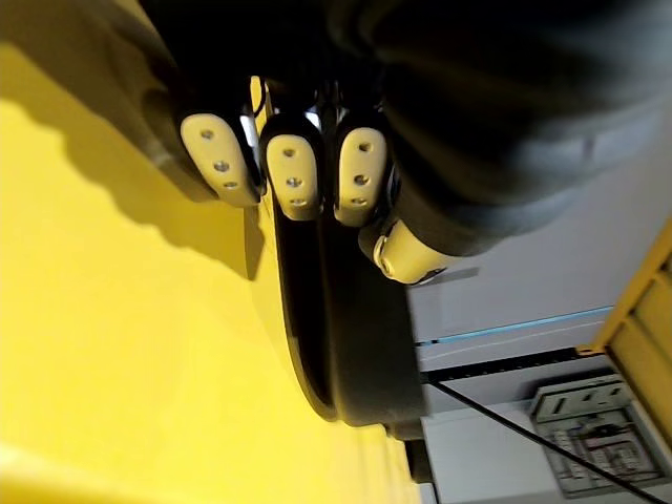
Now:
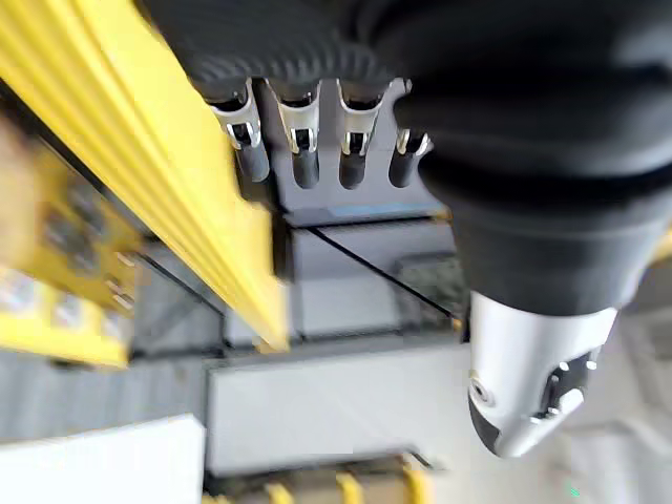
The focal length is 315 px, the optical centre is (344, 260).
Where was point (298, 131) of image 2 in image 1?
moved
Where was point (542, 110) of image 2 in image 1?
on the gripper
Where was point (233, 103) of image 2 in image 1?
on the gripper
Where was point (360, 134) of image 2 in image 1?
moved
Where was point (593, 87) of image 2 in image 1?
on the gripper
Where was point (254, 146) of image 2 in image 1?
moved
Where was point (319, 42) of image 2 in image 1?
on the gripper
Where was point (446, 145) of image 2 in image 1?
on the gripper
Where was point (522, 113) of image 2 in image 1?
on the gripper
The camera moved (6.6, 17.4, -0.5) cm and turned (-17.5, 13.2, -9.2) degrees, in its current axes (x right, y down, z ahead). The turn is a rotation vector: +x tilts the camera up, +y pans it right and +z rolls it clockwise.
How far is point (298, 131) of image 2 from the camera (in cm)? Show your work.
Same point in image 1: it moved, so can't triangulate
Depth ~ 13.9 cm
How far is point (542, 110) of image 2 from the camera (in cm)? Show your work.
Same point in image 1: it moves with the camera, so can't triangulate
Depth ~ 4.6 cm
